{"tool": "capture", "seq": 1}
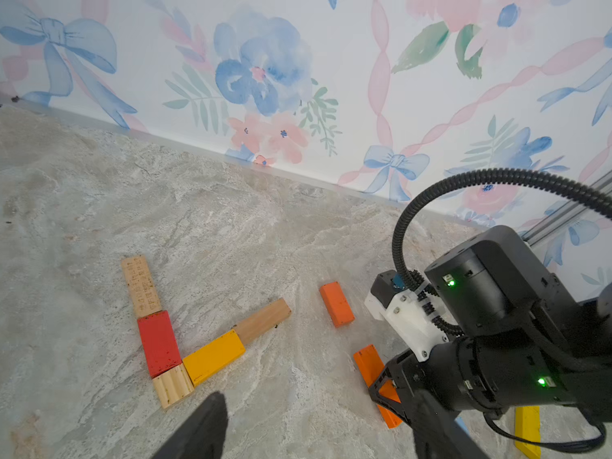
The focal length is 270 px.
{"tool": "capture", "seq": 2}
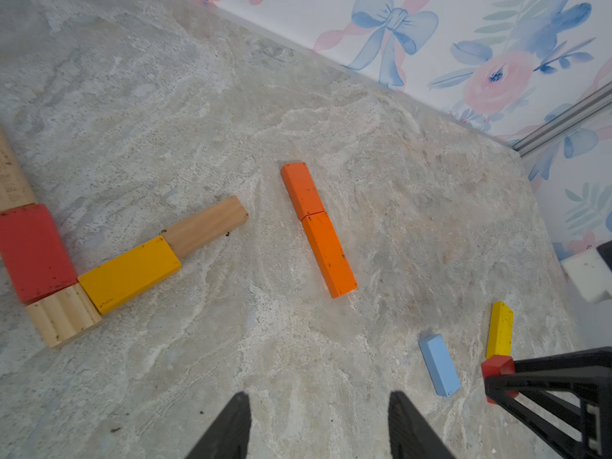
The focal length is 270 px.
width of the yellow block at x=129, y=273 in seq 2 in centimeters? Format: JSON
{"answer_cm": 3.1}
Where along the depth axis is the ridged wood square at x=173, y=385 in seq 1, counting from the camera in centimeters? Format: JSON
{"answer_cm": 27.1}
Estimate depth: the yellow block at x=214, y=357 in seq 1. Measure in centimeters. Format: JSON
{"answer_cm": 29.8}
